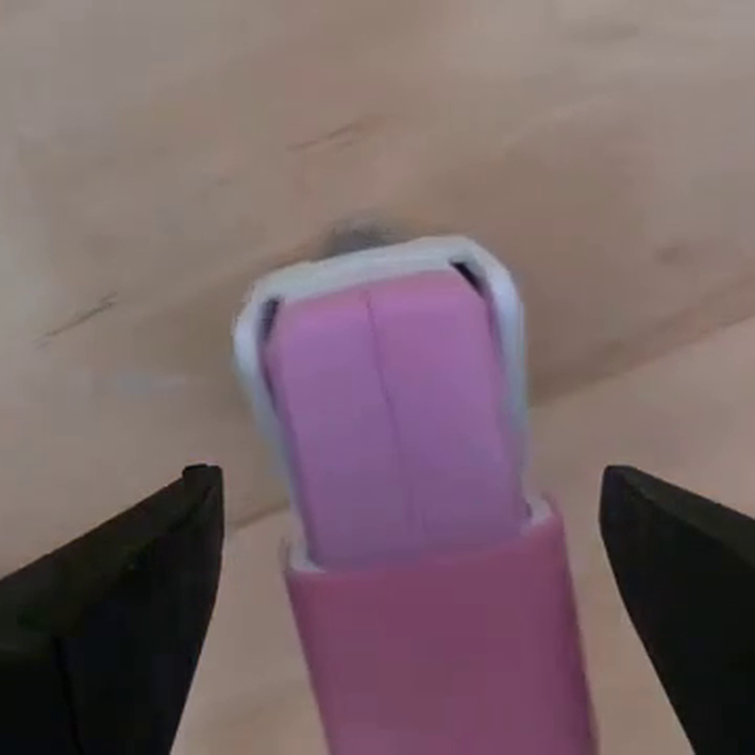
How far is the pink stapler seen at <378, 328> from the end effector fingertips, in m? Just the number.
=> 0.055
